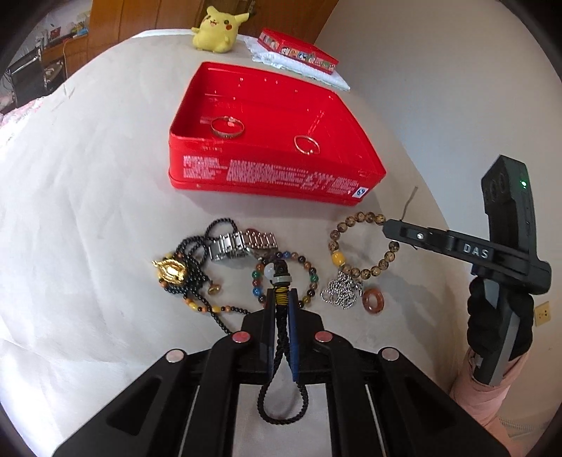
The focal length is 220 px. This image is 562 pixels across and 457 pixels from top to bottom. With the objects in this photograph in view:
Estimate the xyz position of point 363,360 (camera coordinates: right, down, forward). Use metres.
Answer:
(0.031, 0.045, 0.068)

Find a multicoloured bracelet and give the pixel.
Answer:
[309,271]

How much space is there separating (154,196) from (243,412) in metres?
0.21

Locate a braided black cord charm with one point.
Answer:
(281,316)

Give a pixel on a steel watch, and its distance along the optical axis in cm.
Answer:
[242,244], 18.2 cm

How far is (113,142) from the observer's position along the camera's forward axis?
194mm

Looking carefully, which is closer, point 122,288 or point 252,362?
point 252,362

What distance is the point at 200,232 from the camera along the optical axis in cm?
19.1

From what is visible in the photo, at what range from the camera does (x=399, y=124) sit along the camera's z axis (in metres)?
1.05

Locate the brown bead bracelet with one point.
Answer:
(355, 225)

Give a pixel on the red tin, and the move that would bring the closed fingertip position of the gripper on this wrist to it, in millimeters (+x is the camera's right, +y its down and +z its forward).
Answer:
[273,140], offset (-11, -179, 163)

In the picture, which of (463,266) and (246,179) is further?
(463,266)

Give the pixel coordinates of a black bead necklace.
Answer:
(191,281)

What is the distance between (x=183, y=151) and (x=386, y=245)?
275 mm

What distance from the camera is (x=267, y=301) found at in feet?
0.35

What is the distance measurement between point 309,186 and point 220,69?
256 mm

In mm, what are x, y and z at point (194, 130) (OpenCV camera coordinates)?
(-116, -145, 246)

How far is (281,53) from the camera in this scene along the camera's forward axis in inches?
19.26

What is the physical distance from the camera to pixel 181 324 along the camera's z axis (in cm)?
14.8

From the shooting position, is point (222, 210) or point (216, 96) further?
point (216, 96)

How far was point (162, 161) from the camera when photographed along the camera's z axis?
0.21m

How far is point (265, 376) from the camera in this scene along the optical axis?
0.07 metres
